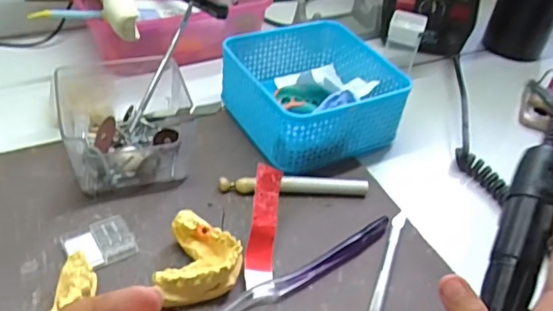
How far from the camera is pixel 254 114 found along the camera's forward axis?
450 millimetres

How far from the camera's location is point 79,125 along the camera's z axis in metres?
0.442

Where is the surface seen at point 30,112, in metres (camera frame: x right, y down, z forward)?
(-0.224, -0.039, 0.490)

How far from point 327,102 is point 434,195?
14.2 centimetres

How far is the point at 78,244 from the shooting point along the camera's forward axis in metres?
0.372

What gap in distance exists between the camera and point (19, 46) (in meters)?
0.548

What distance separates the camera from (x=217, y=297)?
349 mm

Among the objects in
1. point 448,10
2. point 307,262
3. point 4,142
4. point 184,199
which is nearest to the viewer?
point 307,262

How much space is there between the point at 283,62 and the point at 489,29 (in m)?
0.269

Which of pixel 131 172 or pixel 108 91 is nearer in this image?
pixel 131 172

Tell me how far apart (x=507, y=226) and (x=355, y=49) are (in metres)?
0.266

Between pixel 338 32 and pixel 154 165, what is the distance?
22.9 cm

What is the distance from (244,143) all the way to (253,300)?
156 mm

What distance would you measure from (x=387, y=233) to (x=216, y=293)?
140mm

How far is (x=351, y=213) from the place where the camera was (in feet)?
1.374

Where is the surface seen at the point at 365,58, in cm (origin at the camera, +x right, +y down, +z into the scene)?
(8.4, -9.1, 50.7)

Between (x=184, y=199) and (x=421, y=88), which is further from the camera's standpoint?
(x=421, y=88)

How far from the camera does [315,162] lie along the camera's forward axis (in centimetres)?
44.5

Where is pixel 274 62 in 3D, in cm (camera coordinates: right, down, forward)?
(-0.2, -9.0, 52.0)

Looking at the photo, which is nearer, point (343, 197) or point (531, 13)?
point (343, 197)

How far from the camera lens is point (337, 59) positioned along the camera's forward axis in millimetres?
536

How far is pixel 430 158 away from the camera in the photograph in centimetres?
51.3

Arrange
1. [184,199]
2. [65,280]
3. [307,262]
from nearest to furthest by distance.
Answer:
1. [65,280]
2. [307,262]
3. [184,199]
